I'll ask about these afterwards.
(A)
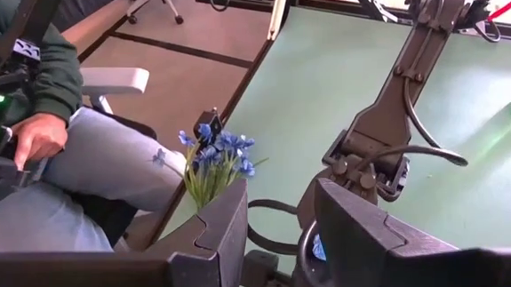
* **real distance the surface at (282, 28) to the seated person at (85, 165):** 60.9 cm
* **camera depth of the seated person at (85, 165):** 73.7 cm
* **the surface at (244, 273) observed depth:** 31.4 cm
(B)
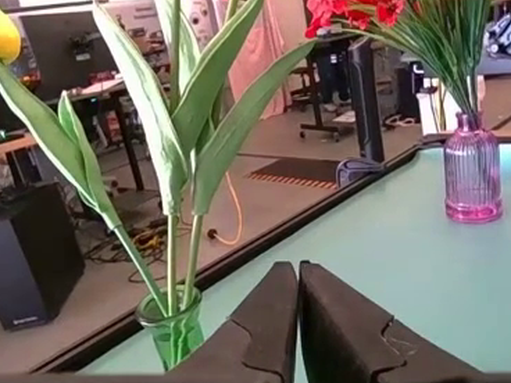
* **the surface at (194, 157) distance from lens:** 22.4 cm
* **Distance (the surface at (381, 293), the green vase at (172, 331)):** 26.0 cm
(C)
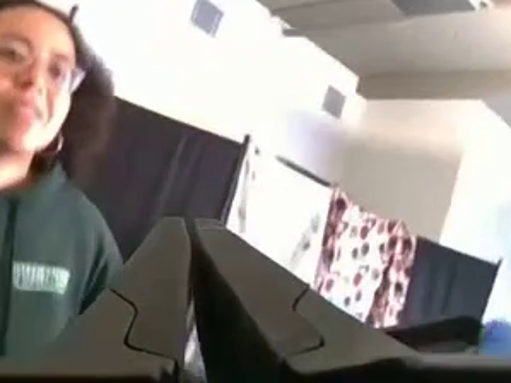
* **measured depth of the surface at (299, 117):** 424.0 cm
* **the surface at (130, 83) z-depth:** 355.3 cm
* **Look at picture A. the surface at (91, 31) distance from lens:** 239.2 cm
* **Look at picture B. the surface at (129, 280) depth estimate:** 246.8 cm
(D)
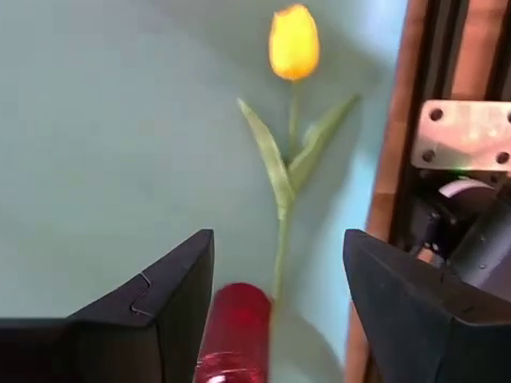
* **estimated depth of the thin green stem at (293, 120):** 27.7 cm
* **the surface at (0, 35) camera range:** 27.9 cm
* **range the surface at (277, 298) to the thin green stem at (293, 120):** 17.5 cm
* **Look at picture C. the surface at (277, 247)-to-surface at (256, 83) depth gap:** 71.9 cm
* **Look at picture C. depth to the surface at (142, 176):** 280.1 cm
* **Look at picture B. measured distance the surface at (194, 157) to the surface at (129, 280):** 239.4 cm
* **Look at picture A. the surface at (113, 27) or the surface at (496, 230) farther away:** the surface at (113, 27)
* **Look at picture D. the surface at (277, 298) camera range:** 34.1 cm
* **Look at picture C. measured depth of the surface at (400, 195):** 403.3 cm
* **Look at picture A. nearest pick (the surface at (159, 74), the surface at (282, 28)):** the surface at (282, 28)
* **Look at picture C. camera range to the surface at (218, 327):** 8.9 cm
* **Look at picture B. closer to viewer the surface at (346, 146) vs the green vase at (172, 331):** the green vase at (172, 331)
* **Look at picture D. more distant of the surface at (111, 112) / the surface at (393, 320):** the surface at (111, 112)
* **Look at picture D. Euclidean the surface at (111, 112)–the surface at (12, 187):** 13.3 cm
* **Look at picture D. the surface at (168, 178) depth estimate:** 31.0 cm
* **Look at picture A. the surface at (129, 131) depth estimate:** 81.9 cm
